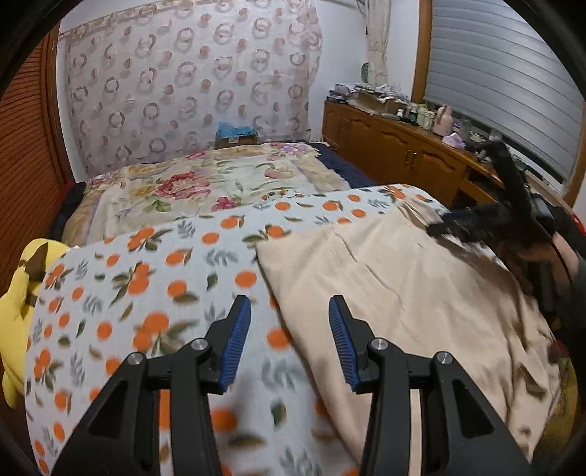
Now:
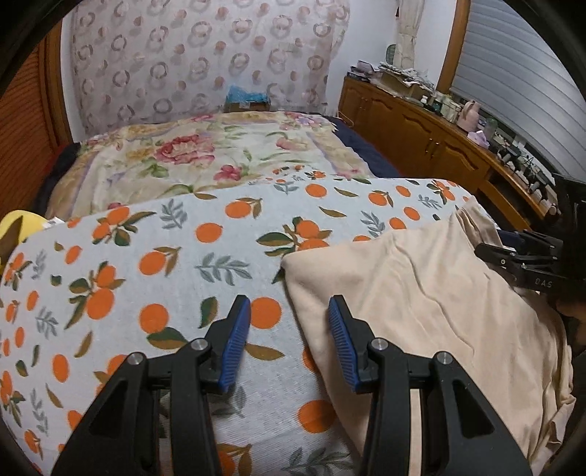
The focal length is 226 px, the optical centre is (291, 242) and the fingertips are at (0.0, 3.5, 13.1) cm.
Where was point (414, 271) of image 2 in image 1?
[348, 250]
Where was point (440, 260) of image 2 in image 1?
[375, 241]
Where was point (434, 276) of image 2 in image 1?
[367, 251]
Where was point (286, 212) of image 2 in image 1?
[261, 222]
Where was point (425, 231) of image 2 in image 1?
[365, 222]
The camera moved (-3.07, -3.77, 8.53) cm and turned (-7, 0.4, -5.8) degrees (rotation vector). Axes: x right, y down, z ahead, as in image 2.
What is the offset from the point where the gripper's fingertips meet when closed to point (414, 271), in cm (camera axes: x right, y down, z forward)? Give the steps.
In image 1: (348, 250)
Lens distortion: too large to triangulate
Depth: about 15.0 cm
Right of the camera: about 9.2 cm
Down from the camera: about 2.1 cm
From the fingertips = (right, down, depth) - fingertips = (9.2, 2.1, 15.0) - (0.0, 3.5, 13.1) = (9.2, -1.4, 1.9) cm
Is that point where the fingertips would close? no
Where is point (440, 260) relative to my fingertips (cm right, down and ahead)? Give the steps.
In image 1: (375, 241)
Lens distortion: too large to triangulate
Depth: about 16.2 cm
Right of the camera: about 12.8 cm
Down from the camera: about 1.5 cm
From the fingertips = (right, down, depth) - fingertips = (12.8, 1.5, 16.2) - (0.0, 3.5, 13.1) = (12.8, -2.0, 3.1) cm
Is that point where the fingertips would close? no
